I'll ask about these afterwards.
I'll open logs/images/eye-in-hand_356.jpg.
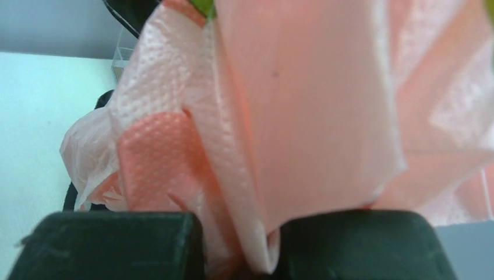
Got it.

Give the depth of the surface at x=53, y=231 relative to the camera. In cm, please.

3.2 cm

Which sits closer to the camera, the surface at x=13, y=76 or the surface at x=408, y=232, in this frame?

the surface at x=408, y=232

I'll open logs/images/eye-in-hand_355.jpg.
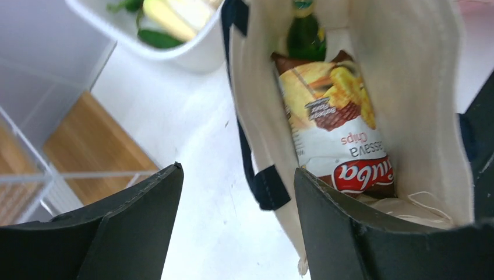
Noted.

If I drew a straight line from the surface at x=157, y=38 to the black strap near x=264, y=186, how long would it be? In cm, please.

44.0 cm

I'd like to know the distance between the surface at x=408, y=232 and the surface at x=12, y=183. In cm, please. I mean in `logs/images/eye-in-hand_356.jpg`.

61.4 cm

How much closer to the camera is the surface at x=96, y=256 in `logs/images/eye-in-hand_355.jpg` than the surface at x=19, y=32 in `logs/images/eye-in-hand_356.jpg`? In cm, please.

56.2 cm

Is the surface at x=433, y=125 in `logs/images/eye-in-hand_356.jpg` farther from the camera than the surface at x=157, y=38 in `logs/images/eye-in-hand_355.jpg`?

no

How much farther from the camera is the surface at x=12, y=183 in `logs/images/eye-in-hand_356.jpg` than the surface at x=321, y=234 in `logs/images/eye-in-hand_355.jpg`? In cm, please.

35.6 cm

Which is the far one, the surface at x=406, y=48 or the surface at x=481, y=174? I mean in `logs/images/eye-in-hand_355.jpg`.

the surface at x=481, y=174

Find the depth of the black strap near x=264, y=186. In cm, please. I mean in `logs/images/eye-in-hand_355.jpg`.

23.7 cm

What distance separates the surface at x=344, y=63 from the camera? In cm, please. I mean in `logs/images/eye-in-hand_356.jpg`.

5.9 cm

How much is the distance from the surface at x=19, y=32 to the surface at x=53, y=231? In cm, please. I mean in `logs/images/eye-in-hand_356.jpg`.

85.4 cm

